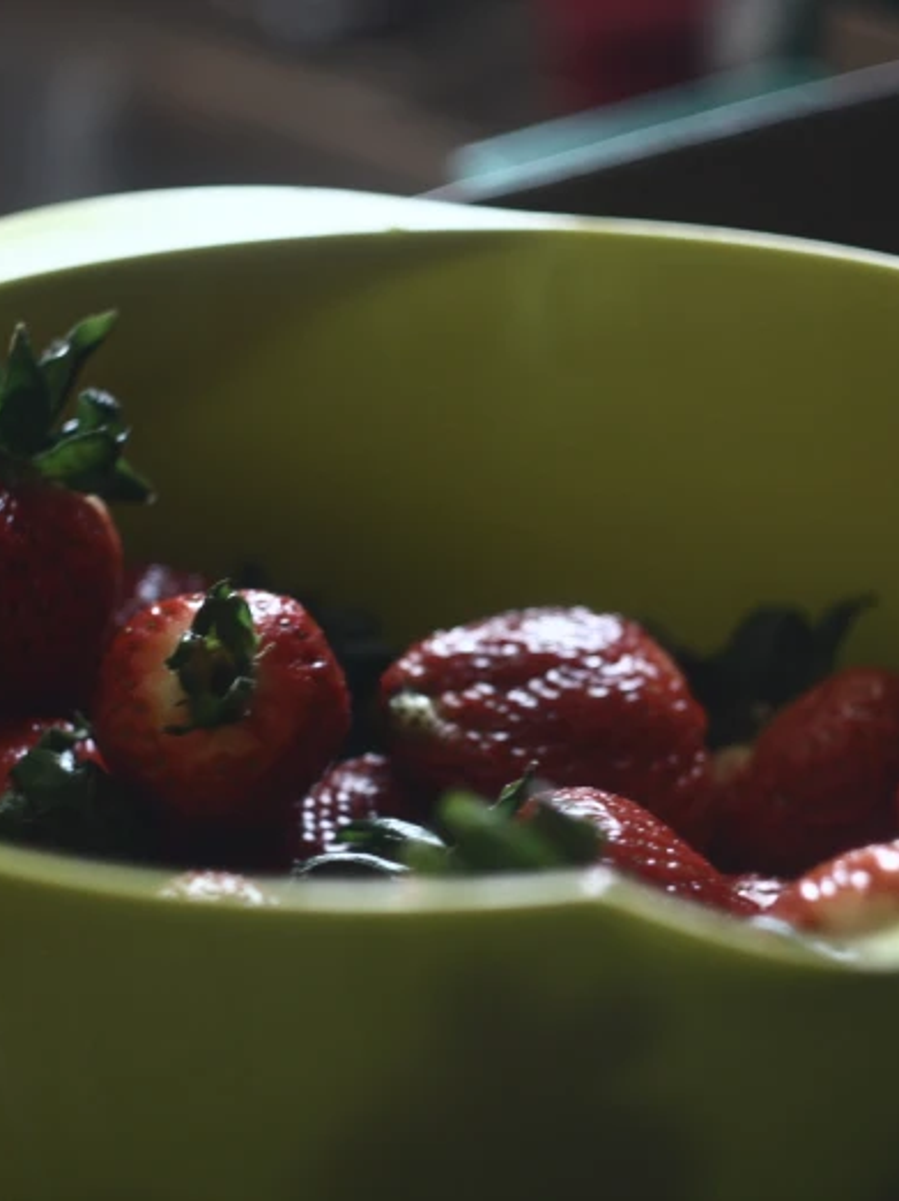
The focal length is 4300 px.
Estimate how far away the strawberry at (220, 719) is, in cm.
52.0
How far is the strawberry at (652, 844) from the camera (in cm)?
50.5
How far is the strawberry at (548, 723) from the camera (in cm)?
54.9
